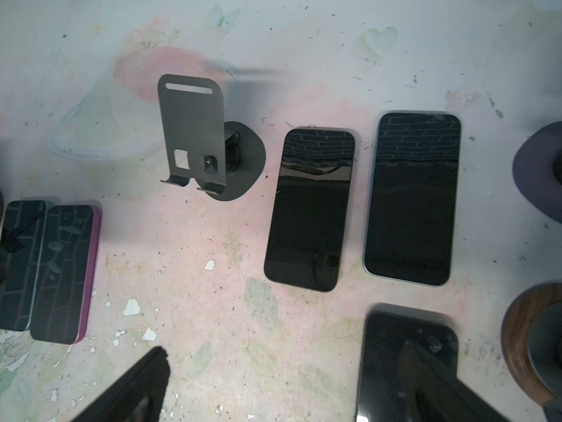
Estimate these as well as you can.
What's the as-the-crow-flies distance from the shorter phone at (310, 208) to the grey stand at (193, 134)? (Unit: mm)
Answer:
123 millimeters
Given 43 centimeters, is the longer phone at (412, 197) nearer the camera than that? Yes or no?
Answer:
yes
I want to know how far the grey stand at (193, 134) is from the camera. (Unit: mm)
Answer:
202 millimeters
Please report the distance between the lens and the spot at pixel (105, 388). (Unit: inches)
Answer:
9.7 inches
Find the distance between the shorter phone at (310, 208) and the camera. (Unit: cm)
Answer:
23.6 centimeters
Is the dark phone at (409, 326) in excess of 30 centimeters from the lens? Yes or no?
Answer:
no
